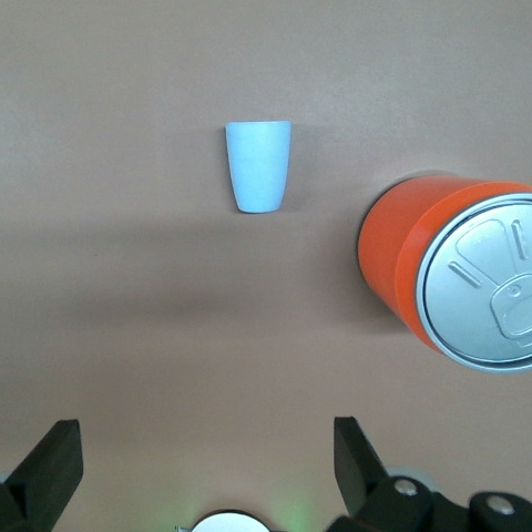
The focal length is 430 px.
Question: Horizontal and vertical move so the jaws point at the can? Give it in inches. Answer in JSON. Count right and down as positive.
Answer: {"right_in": 8.8, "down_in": -1.6}

Question: If the gripper moves 6 inches in the direction it points, is it still short of the can, or not? Answer in JSON.
Answer: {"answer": true}

Question: Calculate the end-effector-frame translation, excluding approach, that aligns the gripper with the light-blue cup. Give it in inches. Answer in JSON. Count right and down as positive.
Answer: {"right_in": 1.5, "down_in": -6.3}

